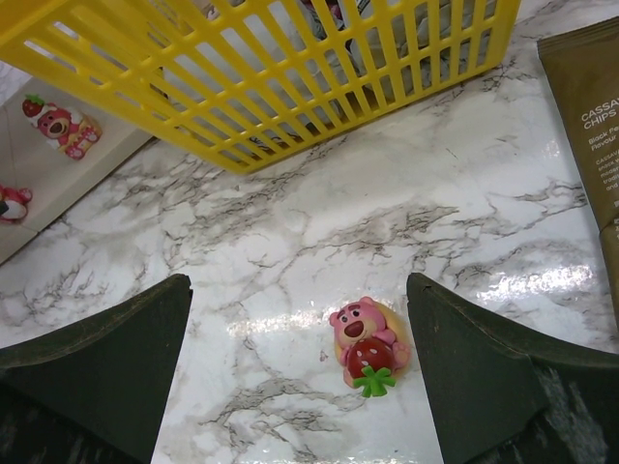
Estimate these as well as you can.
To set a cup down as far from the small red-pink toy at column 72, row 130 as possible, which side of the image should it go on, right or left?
Right.
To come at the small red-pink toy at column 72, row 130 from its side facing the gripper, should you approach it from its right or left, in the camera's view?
Right.
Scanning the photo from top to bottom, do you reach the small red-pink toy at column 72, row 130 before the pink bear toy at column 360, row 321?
Yes.
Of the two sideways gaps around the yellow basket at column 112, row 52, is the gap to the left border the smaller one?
Yes.
